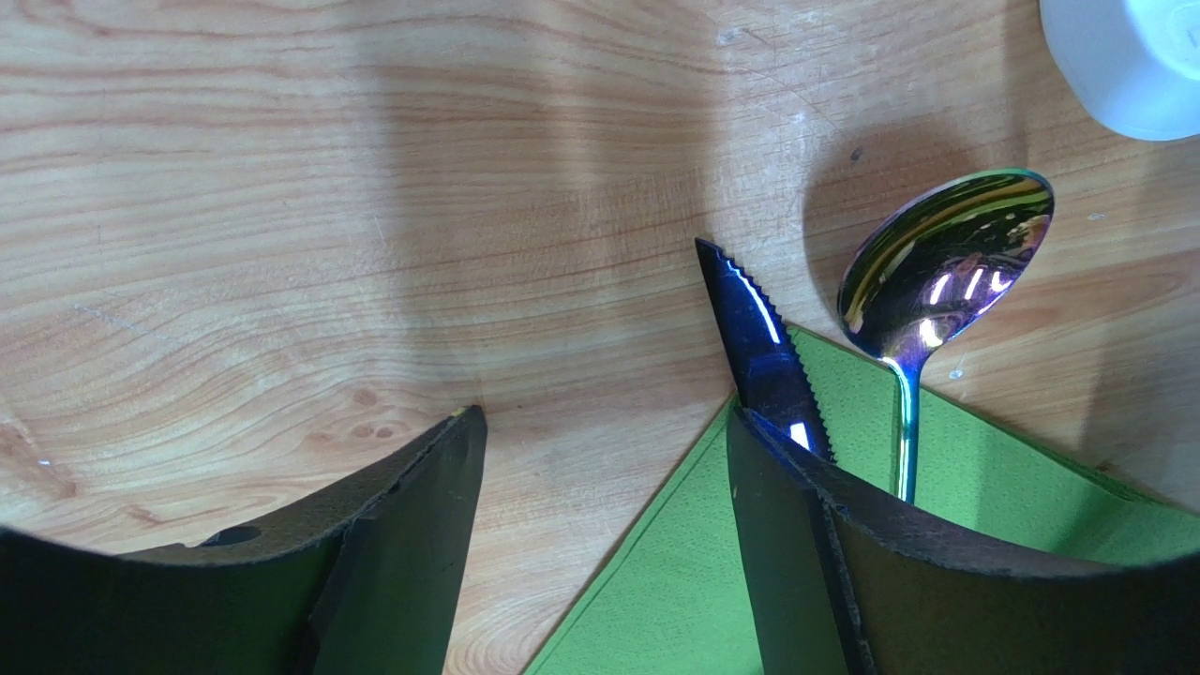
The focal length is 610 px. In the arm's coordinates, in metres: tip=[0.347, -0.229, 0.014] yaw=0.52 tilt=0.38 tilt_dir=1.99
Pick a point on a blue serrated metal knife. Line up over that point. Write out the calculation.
Blue serrated metal knife: pixel (760, 352)
Where the gripper would land: (605, 411)
Gap right in the image ≈ 0.037 m
Gap up in the image ≈ 0.018 m
Image right, in the arm's axes = (cos(yaw), sin(yaw)) = (cos(0.52), sin(0.52)) = (0.868, 0.497)
Image up, in the arm's axes = (-sin(yaw), cos(yaw)) = (-0.497, 0.868)
Move = gap right * image right + gap up * image up = 0.037 * (0.868, 0.497) + 0.018 * (-0.497, 0.868) = (0.023, 0.034) m
New position = tip + move = (0.347, -0.229) + (0.023, 0.034) = (0.370, -0.195) m
Length of the move = sqrt(0.023^2 + 0.034^2) = 0.041 m
Already lined up (within 0.02 m)? 0.041 >= 0.02, so no
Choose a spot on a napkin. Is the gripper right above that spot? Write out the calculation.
Napkin: pixel (660, 620)
Where the gripper would land: (605, 411)
Gap right in the image ≈ 0.019 m
Gap up in the image ≈ -0.084 m
Image right, in the arm's axes = (cos(yaw), sin(yaw)) = (cos(0.52), sin(0.52)) = (0.868, 0.497)
Image up, in the arm's axes = (-sin(yaw), cos(yaw)) = (-0.497, 0.868)
Move = gap right * image right + gap up * image up = 0.019 * (0.868, 0.497) + (-0.084) * (-0.497, 0.868) = (0.058, -0.063) m
New position = tip + move = (0.347, -0.229) + (0.058, -0.063) = (0.405, -0.292) m
Length of the move = sqrt(0.058^2 + (-0.063)^2) = 0.086 m
Lined up (within 0.02 m)? 0.086 >= 0.02, so no
